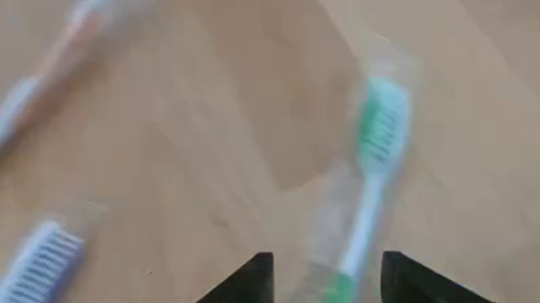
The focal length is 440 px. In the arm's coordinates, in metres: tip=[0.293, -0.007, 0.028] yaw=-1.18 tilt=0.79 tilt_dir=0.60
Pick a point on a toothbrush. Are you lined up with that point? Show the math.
Toothbrush: pixel (385, 111)
Where the gripper would land if it went straight down: (336, 289)
Gap right in the image ≈ 0.020 m
Gap up in the image ≈ 0.062 m
Image right, in the arm's axes = (cos(yaw), sin(yaw)) = (cos(-1.18), sin(-1.18)) = (0.381, -0.925)
Image up, in the arm's axes = (-sin(yaw), cos(yaw)) = (0.925, 0.381)
Move = gap right × image right + gap up × image up = 0.020 × (0.381, -0.925) + 0.062 × (0.925, 0.381) = (0.065, 0.005) m
New position = tip + move = (0.293, -0.007) + (0.065, 0.005) = (0.358, -0.002) m
Distance to move = √(0.065² + 0.005²) = 0.065 m
Lined up (within 0.02 m)? 0.065 ≥ 0.02, so no
